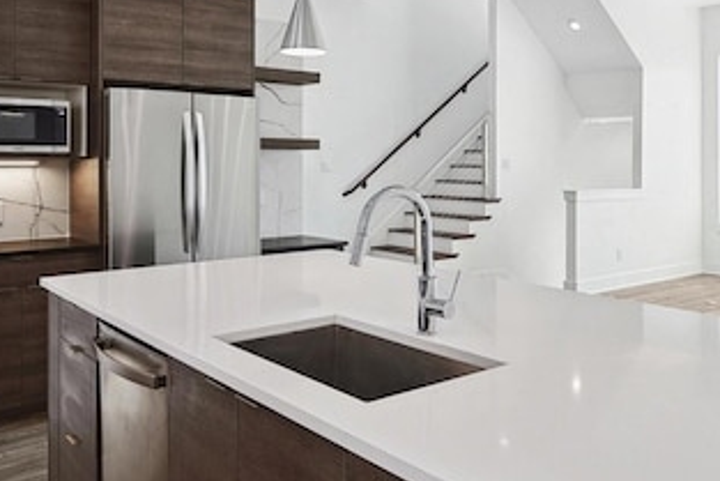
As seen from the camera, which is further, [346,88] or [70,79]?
[346,88]

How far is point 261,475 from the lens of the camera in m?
1.60

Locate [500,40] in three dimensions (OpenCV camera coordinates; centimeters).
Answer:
(142, -203, 722)

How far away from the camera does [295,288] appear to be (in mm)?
2583

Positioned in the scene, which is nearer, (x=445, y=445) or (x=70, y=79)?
(x=445, y=445)

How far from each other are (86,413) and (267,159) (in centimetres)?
340

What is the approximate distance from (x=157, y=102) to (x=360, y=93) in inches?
122

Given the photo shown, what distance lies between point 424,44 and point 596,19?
5.87 feet

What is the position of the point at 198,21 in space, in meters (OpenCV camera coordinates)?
(-0.98, -1.35, 4.51)

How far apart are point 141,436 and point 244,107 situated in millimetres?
2813

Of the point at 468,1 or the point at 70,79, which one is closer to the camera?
the point at 70,79

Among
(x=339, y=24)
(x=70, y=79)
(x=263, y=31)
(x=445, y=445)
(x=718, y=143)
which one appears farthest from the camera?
(x=718, y=143)

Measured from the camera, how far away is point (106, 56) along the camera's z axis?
4166 millimetres

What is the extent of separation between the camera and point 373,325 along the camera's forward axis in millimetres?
2046

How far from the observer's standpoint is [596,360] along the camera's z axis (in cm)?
165

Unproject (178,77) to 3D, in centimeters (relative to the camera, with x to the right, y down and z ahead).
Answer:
(-107, -98, 444)

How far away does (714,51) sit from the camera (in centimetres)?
795

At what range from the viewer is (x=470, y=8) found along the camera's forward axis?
26.7 ft

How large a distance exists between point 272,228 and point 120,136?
1.81m

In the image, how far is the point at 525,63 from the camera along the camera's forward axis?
7.51 metres

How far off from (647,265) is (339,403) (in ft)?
23.0

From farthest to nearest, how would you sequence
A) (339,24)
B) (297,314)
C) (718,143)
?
(718,143) → (339,24) → (297,314)

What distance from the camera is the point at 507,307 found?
2210mm
